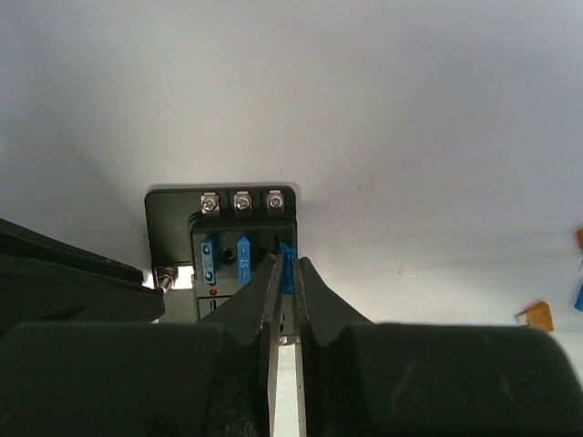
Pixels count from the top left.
Say whether pixel (x=153, y=297) is located less than 10 inches from the camera that shot this. -> Yes
Which one is closer up, pixel (x=90, y=27) or pixel (x=436, y=138)? -> Pixel (x=90, y=27)
In the actual world, pixel (x=90, y=27) is how far from pixel (x=206, y=72)? -> 2.0 inches
Tell me how far into the scene pixel (x=199, y=281) sits, measured from the camera. -> 6.6 inches
Taking depth into account, what's the distance between pixel (x=153, y=297) and pixel (x=199, y=281)? -> 0.9 inches
How much distance separates the camera from pixel (x=270, y=93)? -> 6.5 inches
Pixel (x=206, y=72) — depth? -> 6.3 inches
